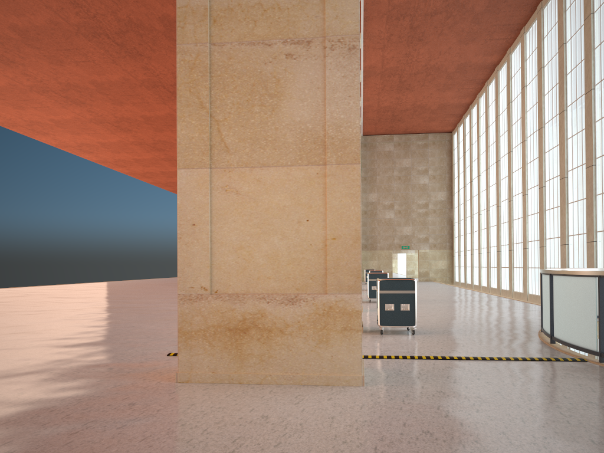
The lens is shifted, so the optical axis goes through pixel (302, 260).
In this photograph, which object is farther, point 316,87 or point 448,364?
point 448,364

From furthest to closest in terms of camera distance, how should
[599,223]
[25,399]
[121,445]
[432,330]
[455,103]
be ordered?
[455,103]
[599,223]
[432,330]
[25,399]
[121,445]

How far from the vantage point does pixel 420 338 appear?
532 inches

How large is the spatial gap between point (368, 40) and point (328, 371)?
106 ft

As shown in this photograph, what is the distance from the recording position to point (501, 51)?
37.7 m

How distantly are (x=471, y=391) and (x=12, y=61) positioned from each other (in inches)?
1690

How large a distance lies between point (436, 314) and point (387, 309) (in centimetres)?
649

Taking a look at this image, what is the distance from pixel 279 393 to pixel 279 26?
584 cm

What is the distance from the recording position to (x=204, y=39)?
339 inches

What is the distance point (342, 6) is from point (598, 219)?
792 inches

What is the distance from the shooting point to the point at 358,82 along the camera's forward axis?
8.31m

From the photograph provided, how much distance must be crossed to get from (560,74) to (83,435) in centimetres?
2972

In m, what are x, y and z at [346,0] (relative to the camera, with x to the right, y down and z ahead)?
(0.71, -4.16, 8.34)

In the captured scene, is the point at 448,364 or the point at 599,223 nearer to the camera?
the point at 448,364

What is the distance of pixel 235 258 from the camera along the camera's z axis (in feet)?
28.0

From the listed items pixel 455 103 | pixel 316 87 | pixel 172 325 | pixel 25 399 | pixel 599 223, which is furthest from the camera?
pixel 455 103

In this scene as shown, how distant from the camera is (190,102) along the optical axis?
8620mm

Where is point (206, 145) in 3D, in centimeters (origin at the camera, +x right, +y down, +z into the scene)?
(-157, -190, 858)

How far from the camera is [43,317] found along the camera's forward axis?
20178mm

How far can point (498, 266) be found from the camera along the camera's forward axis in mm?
40689

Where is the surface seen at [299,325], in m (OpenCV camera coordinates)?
(-0.03, 1.04, 8.38)

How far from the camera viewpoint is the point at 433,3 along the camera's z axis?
30.8 m
